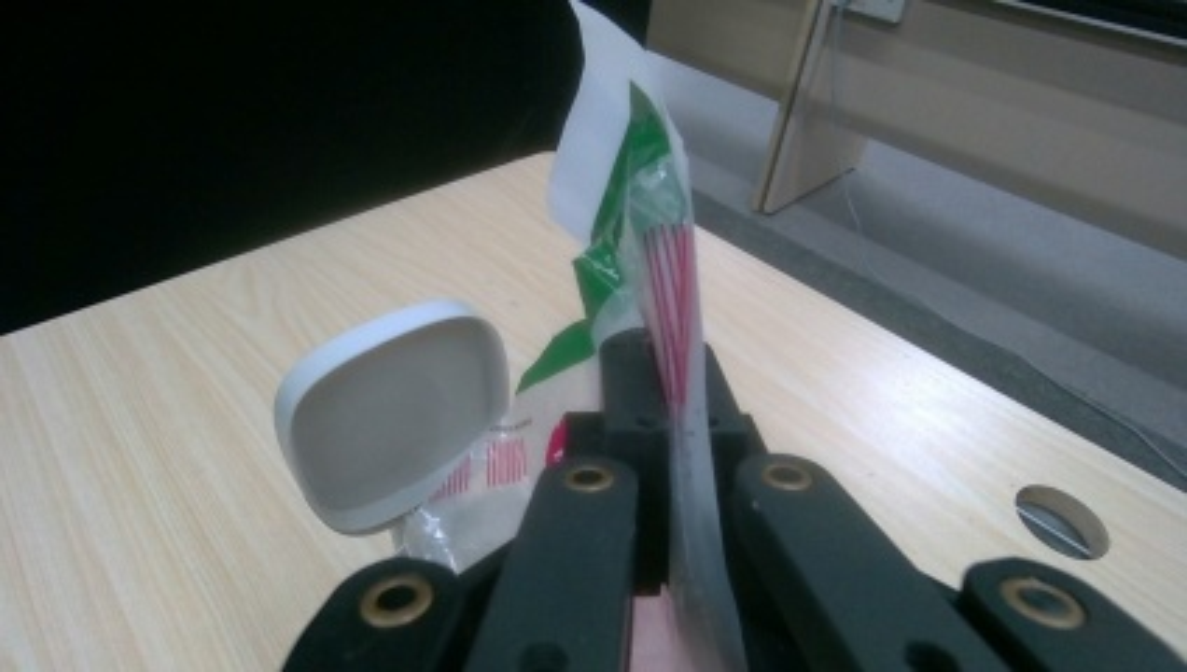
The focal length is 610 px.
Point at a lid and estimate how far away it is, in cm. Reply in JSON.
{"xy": [393, 399], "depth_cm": 18.9}
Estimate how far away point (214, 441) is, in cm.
35.6
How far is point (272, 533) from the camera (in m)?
0.316
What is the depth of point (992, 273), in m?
1.825
